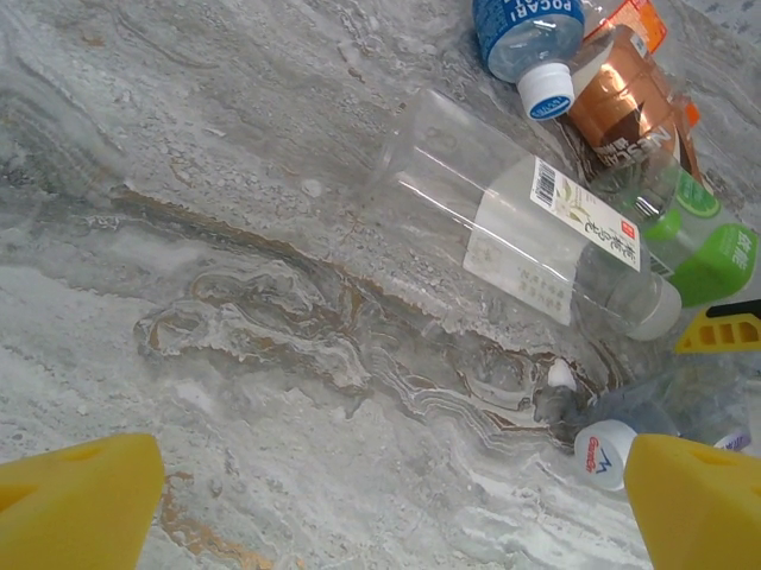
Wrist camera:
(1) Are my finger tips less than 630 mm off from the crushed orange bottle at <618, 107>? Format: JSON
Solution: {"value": true}
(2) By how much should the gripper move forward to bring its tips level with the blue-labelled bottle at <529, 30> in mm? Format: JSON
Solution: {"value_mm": 246}
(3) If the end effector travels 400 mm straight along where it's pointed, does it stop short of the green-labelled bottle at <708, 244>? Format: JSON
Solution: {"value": false}
